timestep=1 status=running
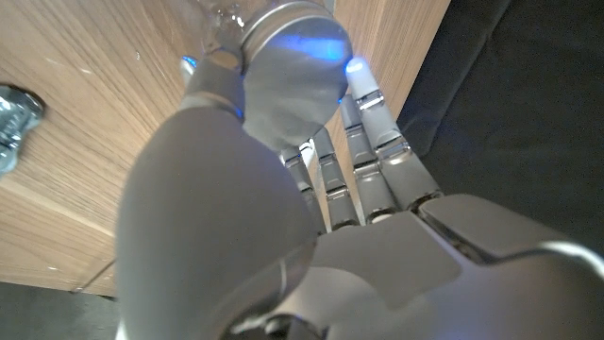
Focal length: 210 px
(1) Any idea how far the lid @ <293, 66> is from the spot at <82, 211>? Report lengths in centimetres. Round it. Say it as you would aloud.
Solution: Twenty-six centimetres.
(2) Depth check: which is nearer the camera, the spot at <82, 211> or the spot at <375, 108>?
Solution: The spot at <375, 108>.
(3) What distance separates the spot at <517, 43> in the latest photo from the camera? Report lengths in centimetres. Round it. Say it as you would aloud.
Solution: Twenty-nine centimetres.
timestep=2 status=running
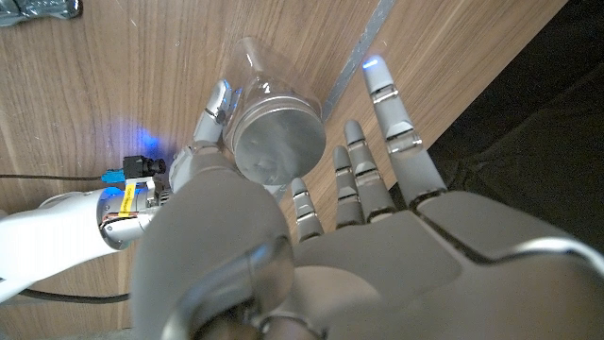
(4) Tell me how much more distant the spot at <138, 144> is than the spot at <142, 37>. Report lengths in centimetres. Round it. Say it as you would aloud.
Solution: Seven centimetres.
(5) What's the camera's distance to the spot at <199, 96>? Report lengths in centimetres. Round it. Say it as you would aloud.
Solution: Twenty-five centimetres.
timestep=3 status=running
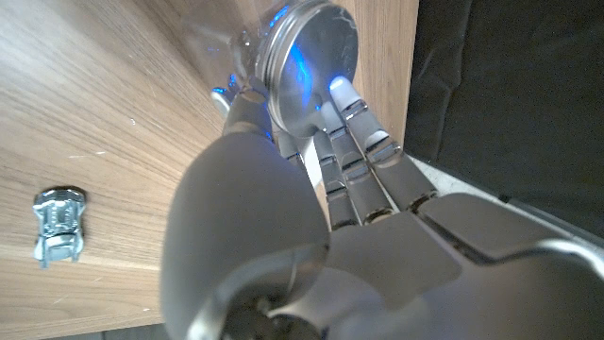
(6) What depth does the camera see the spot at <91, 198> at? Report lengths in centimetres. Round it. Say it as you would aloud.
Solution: Nineteen centimetres.
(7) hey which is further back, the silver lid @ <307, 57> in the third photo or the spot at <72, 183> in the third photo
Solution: The spot at <72, 183> in the third photo.
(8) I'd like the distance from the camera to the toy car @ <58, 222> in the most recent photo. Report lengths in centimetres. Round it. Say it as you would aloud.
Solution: Eighteen centimetres.
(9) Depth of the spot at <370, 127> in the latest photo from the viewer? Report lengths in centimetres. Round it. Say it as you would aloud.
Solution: Twelve centimetres.
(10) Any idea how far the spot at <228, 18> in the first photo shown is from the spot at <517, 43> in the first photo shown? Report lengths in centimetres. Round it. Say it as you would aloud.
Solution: Thirty-eight centimetres.
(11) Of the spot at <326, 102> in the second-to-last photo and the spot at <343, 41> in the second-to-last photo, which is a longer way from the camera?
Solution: The spot at <326, 102> in the second-to-last photo.
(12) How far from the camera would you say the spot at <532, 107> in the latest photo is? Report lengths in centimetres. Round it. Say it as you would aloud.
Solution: Thirty-three centimetres.
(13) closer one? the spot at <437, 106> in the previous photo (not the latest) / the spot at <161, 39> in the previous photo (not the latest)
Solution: The spot at <161, 39> in the previous photo (not the latest).
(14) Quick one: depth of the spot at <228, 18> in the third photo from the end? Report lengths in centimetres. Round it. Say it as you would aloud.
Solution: Eighteen centimetres.
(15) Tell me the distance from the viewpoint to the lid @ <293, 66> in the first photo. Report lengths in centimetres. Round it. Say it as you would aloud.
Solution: Twelve centimetres.
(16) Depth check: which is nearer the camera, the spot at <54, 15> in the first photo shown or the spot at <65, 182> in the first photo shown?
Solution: The spot at <54, 15> in the first photo shown.
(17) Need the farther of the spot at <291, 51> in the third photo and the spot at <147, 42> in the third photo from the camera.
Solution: The spot at <147, 42> in the third photo.
